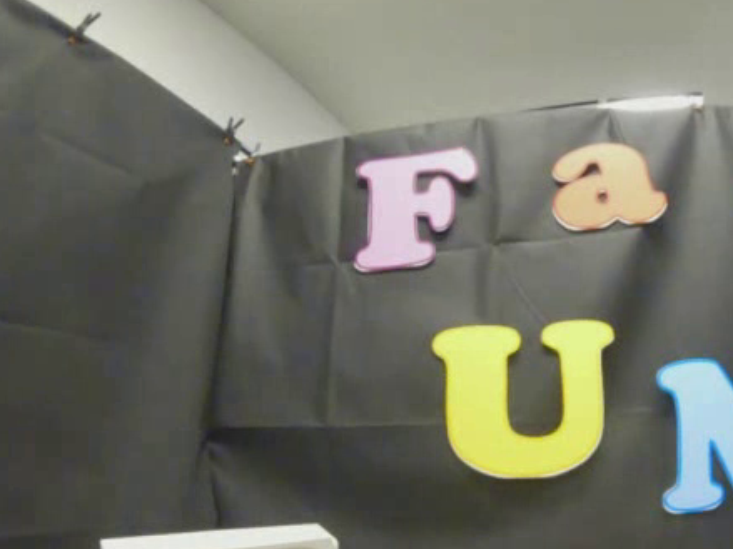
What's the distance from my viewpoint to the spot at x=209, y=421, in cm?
116.3 centimetres
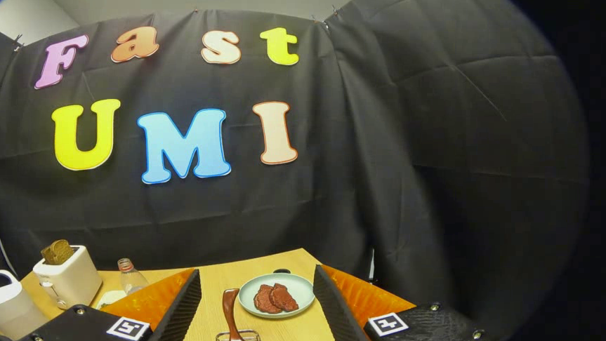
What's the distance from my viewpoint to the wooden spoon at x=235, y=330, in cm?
26.2 centimetres
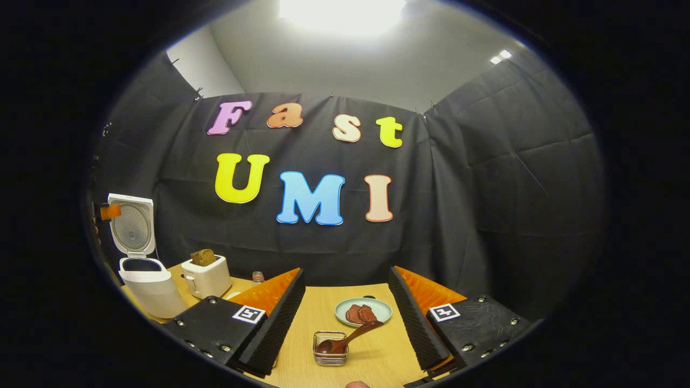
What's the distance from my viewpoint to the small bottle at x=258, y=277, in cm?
38.3 centimetres
